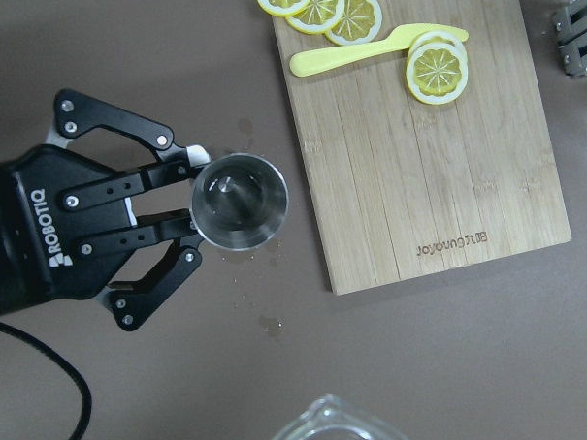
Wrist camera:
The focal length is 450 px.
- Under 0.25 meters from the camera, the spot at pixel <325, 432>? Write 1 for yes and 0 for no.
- 0
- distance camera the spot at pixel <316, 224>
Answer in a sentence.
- The spot at pixel <316, 224> lies at roughly 0.441 meters from the camera.
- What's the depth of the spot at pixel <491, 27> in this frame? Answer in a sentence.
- From the lens, the spot at pixel <491, 27> is about 0.434 meters away.
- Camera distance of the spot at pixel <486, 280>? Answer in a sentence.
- From the lens, the spot at pixel <486, 280> is about 0.450 meters away.
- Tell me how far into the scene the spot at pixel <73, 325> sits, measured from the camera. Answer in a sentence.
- The camera depth at the spot at pixel <73, 325> is 0.425 meters.
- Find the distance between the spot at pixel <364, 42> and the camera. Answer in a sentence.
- The spot at pixel <364, 42> is at a depth of 0.423 meters.
